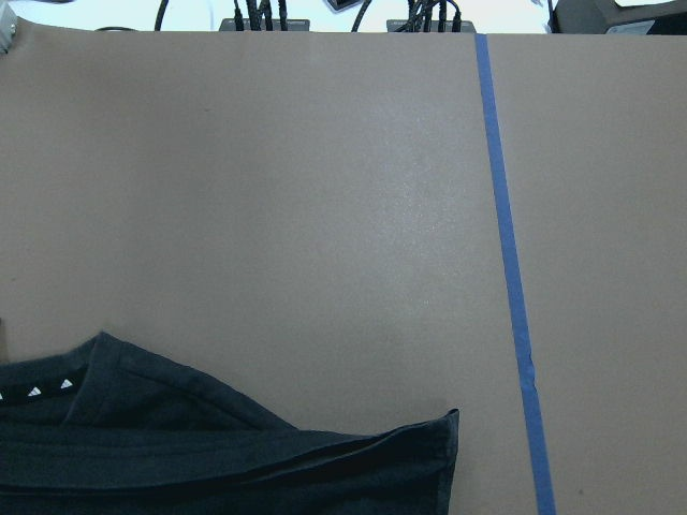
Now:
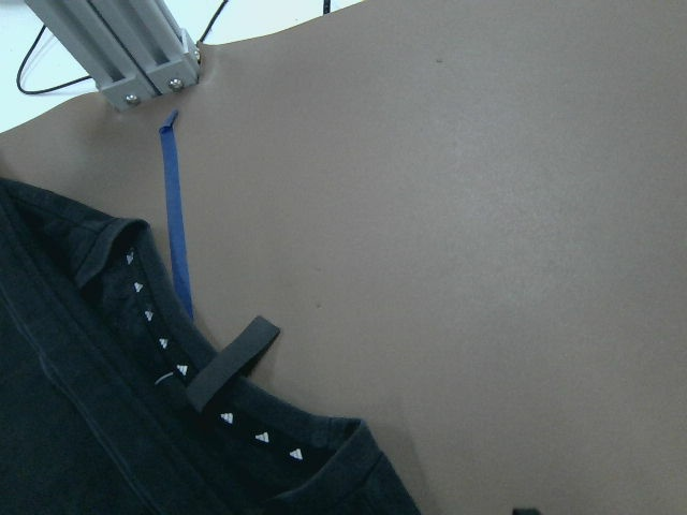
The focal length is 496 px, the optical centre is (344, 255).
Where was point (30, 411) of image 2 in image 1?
out of view
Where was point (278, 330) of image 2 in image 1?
out of view
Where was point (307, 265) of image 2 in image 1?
[23, 243]
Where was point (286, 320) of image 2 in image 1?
out of view
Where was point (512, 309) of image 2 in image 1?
[151, 326]
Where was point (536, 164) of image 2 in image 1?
[229, 221]
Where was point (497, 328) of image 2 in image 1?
[133, 338]
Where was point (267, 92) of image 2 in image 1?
[64, 83]
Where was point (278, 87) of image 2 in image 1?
[75, 82]
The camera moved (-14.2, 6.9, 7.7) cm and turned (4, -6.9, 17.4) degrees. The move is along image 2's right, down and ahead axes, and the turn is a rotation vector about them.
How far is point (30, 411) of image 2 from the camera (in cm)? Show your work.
In image 1: out of view, so can't triangulate
Depth ~ 26.9 cm
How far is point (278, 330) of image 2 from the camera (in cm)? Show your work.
In image 1: out of view, so can't triangulate
Depth ~ 26.0 cm
